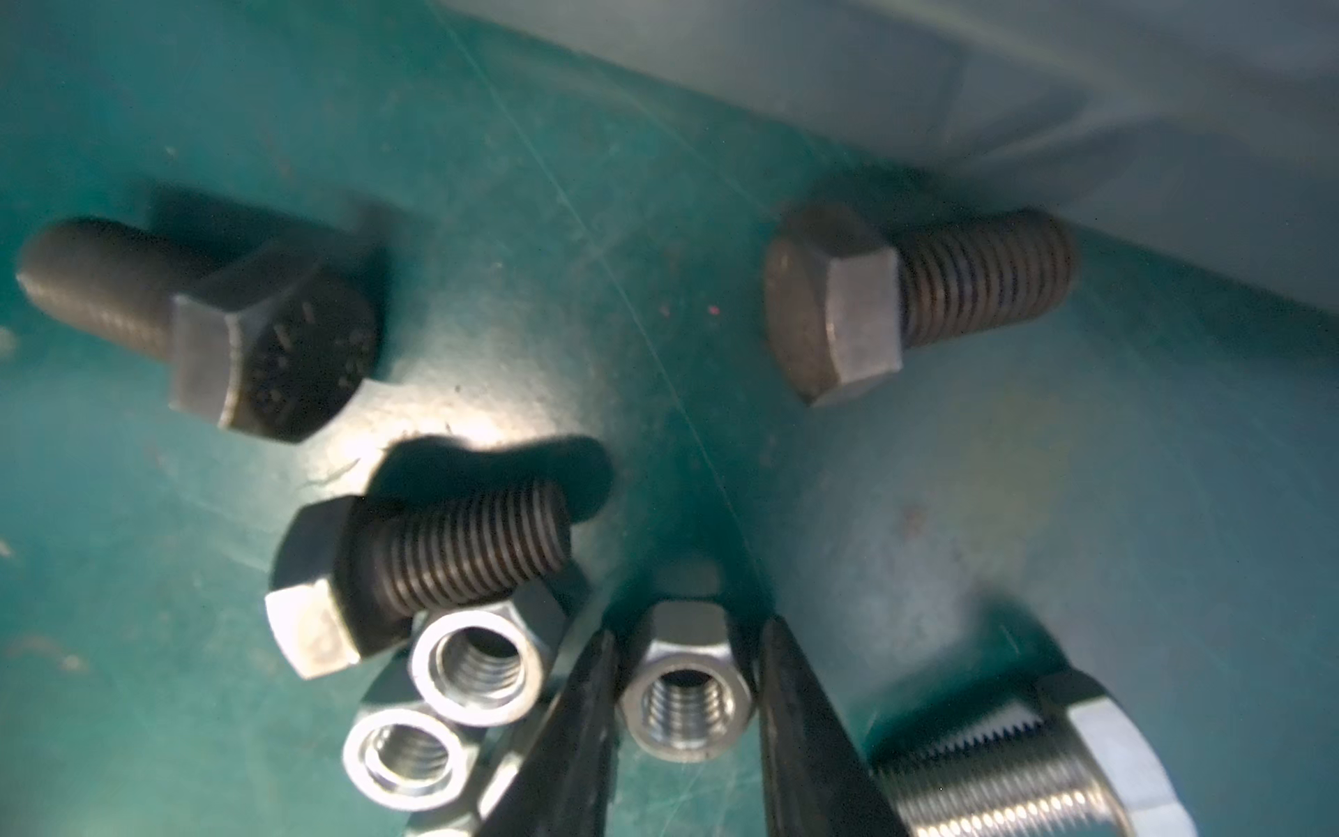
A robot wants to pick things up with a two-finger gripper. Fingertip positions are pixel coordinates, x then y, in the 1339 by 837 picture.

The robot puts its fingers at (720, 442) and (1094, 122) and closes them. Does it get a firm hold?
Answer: Yes

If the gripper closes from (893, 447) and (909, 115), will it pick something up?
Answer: Yes

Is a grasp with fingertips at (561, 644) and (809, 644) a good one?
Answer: No

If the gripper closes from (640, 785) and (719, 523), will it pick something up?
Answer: Yes

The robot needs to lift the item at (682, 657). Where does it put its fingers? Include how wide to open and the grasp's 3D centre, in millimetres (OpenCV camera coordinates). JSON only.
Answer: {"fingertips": [[618, 799], [763, 506]], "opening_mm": 70, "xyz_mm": [4, 48, 93]}

